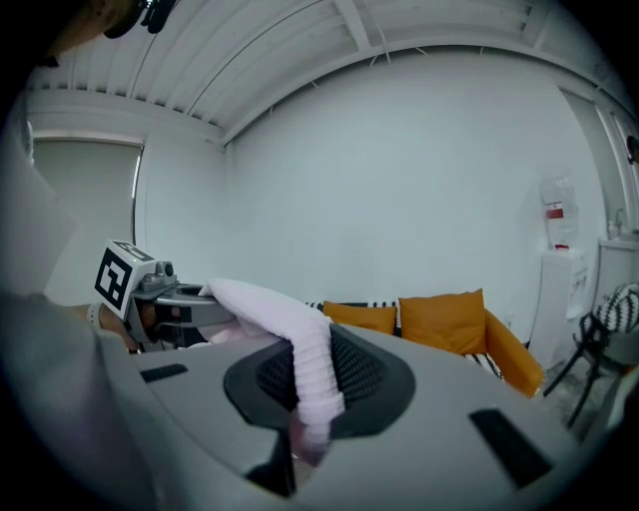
### what depth is pixel x=349, y=128 at
roughly 100.8 centimetres

### Which of these is closer to the viewer: pixel x=428, y=128 or pixel x=206, y=207?
pixel x=428, y=128

### From where this photo was taken, how far away is pixel x=356, y=224?
roughly 107.8 centimetres

### Is the gap between the camera and pixel x=255, y=208 smaller than 80 centimetres?
no

### How much is the distance from pixel x=349, y=128 to pixel x=428, y=128?
roughly 60.8 centimetres

